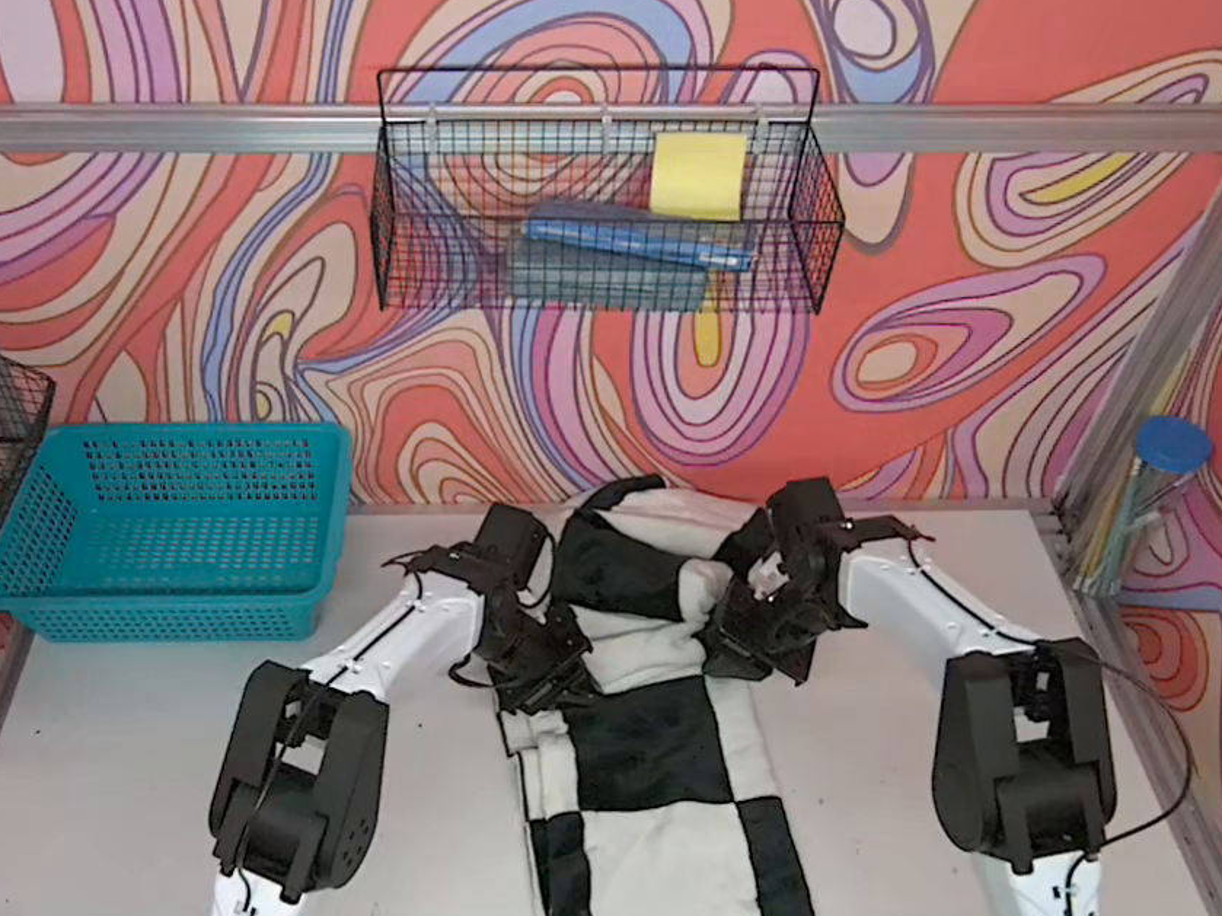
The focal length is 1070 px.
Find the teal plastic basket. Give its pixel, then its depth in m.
(140, 533), 1.209 m
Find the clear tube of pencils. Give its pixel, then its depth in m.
(1168, 452), 1.054 m
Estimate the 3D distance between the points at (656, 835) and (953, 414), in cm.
58.4
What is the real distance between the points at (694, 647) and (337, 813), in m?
0.507
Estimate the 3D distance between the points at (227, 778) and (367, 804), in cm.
8.9
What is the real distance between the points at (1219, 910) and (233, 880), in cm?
84.6
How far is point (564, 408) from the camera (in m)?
1.164
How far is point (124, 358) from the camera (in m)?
1.105
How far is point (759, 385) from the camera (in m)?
1.147
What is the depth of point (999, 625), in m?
0.702
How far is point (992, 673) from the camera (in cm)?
65.4
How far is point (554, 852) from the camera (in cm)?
93.7
